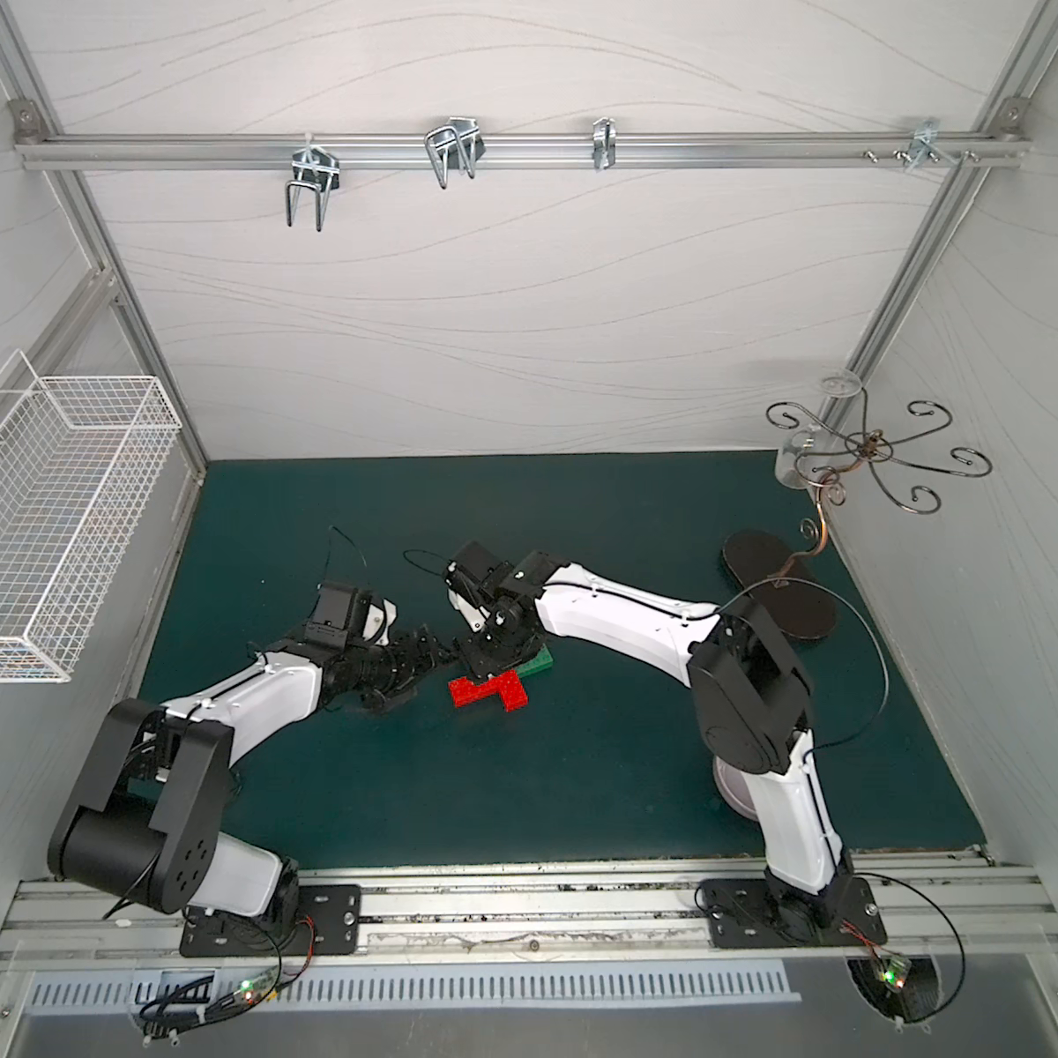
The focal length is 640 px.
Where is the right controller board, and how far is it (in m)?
(905, 987), 0.735 m
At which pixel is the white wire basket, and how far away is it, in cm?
(5, 552), 70.3 cm
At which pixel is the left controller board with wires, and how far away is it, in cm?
(166, 1013), 69.1 cm
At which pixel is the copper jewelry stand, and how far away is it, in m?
(789, 587), 1.040 m
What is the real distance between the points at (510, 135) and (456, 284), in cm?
21.8
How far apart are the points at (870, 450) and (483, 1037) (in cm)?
81.4
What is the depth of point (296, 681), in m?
0.62
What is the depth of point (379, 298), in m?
1.00
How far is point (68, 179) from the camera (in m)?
0.84
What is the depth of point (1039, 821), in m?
0.79
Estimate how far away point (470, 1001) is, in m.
0.71
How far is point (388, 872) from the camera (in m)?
0.80
